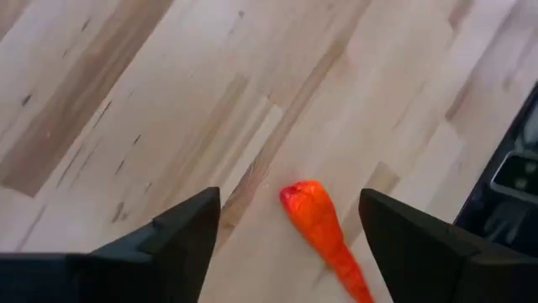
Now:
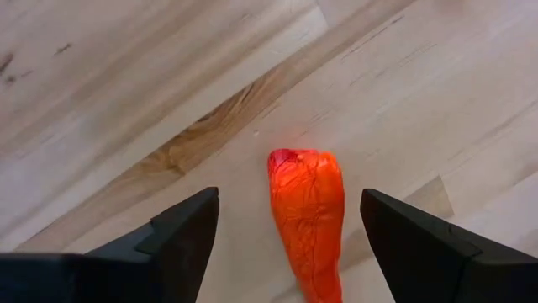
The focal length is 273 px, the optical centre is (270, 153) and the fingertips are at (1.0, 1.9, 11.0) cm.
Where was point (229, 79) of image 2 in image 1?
[242, 161]
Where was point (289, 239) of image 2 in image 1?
[312, 237]
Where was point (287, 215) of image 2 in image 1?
[306, 225]
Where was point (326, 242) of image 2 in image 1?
[333, 230]
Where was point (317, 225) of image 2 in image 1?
[323, 223]
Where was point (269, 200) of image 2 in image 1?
[290, 223]
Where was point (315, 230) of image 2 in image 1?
[323, 226]
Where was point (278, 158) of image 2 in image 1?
[286, 194]
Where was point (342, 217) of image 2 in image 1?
[335, 213]
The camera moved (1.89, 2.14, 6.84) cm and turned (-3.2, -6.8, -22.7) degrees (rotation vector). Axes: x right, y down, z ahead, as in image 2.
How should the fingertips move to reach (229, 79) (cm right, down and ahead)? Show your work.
Same point in image 1: (242, 161)
Lens distortion: small
Corrected for the turn = (242, 161) rotated by (3.2, 6.8, 22.7) degrees = (276, 141)
Parallax in y = 141 - 79 = 62 px
Pixels from centre = 141 - 153 = -12 px
Depth = (focal length × move down - pixels from centre × move ahead) / parallax = (273 × 2.14 - (-12) × 6.84) / 62 = (584.22 - (-82.08)) / 62 = 666.3 / 62 = 10.7 cm
Right of the camera = (x - centre x) × depth / focal length = (229 - 270) × 10.7 / 273 = -1.6 cm
Down from the camera = (y - centre y) × depth / focal length = (79 - 153) × 10.7 / 273 = -2.9 cm
From the fingertips = (right, down, depth) - fingertips = (-1.6, -2.9, 10.7) - (1.0, 1.9, 11.0) = (-2.6, -4.8, -0.3) cm
Between the fingers? no
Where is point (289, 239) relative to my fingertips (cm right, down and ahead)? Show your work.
Same point in image 1: (312, 237)
Lens distortion: small
Corrected for the turn = (312, 237) rotated by (3.2, 6.8, 22.7) degrees = (311, 238)
Parallax in x = 311 - 289 = 22 px
Pixels from centre = 311 - 270 = 41 px
Depth = (focal length × move right - pixels from centre × move ahead) / parallax = (273 × 1.89 - 41 × 6.84) / 22 = (515.97 - 280.44) / 22 = 235.53 / 22 = 10.7 cm
Right of the camera = (x - centre x) × depth / focal length = (289 - 270) × 10.7 / 273 = 0.7 cm
Down from the camera = (y - centre y) × depth / focal length = (239 - 153) × 10.7 / 273 = 3.4 cm
From the fingertips = (right, down, depth) - fingertips = (0.7, 3.4, 10.7) - (1.0, 1.9, 11.0) = (-0.3, 1.5, -0.3) cm
Between the fingers? maybe
